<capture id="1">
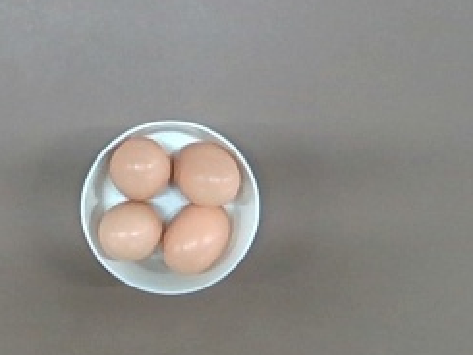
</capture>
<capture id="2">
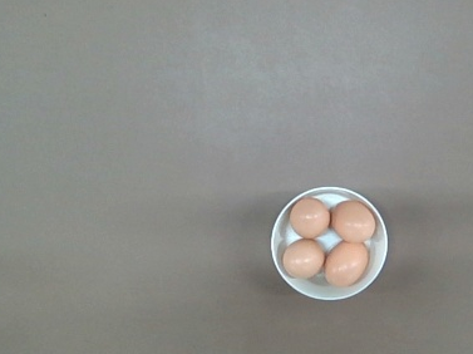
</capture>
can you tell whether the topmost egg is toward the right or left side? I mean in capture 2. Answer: right
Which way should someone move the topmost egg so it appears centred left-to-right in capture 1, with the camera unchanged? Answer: right
